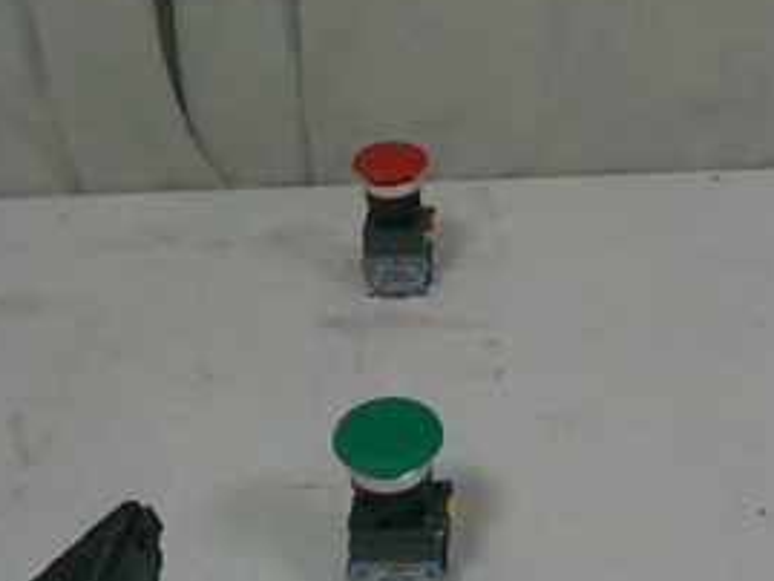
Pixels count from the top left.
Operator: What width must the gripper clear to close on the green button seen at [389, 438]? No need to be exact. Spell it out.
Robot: Four centimetres
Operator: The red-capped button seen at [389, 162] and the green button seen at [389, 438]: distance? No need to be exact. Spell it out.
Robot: Twenty-one centimetres
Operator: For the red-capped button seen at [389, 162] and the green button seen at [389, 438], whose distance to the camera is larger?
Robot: The red-capped button
